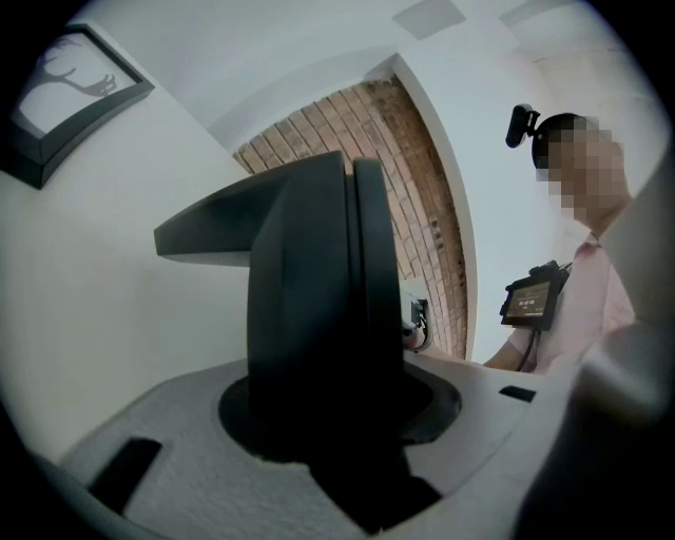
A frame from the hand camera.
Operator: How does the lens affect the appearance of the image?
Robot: The wide-angle lens bends straight lines and leaves the corners dark.
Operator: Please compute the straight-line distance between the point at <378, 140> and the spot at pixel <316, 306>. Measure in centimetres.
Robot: 74 cm.
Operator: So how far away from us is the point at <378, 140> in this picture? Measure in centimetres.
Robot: 54 cm.
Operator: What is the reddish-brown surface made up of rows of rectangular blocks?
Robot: A brick wall
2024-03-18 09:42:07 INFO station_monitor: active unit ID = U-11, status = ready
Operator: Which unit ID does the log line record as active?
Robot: U-11
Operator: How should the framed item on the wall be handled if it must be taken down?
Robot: It should be held firmly by both sides of its frame and lifted away from the wall gently.
